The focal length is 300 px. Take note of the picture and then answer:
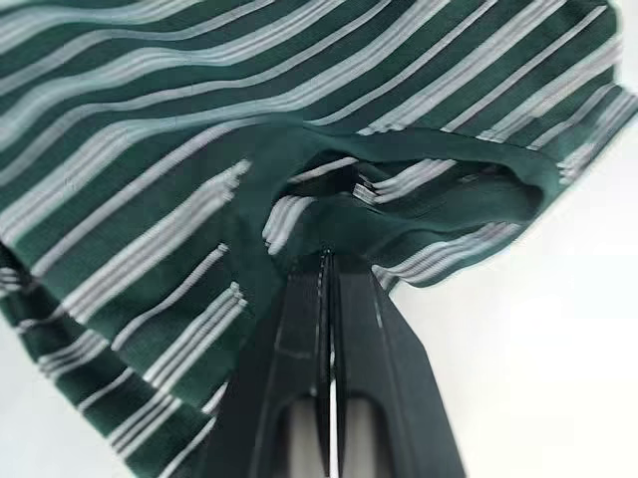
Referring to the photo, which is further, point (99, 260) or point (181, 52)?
point (181, 52)

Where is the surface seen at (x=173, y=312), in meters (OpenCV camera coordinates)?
(-0.049, 0.019, 0.102)

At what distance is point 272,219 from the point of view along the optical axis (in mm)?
109

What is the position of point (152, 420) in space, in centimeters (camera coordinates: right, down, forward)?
(-5.7, 5.7, 10.4)

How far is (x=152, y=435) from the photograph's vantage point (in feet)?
0.336

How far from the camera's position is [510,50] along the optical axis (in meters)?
0.146

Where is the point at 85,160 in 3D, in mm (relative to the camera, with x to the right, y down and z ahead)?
(-80, -32, 104)

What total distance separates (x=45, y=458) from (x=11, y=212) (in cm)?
9.0

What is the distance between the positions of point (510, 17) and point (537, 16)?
0.014 metres

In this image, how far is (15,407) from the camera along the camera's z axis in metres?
0.111

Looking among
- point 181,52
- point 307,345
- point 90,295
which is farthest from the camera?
point 181,52

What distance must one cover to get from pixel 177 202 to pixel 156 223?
10 mm

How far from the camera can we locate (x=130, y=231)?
0.334 feet

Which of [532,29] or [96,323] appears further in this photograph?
[532,29]

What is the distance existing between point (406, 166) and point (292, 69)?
2.87 inches

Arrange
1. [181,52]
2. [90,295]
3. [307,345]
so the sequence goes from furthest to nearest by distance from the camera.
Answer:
[181,52] → [90,295] → [307,345]

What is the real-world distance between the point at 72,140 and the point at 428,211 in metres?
0.135

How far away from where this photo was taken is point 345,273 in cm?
7.3

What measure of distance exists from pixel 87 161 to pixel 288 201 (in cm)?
7.0

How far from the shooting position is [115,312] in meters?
0.101

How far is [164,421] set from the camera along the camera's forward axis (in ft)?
0.338

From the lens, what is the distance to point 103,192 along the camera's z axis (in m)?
0.102

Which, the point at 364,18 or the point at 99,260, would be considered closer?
the point at 99,260
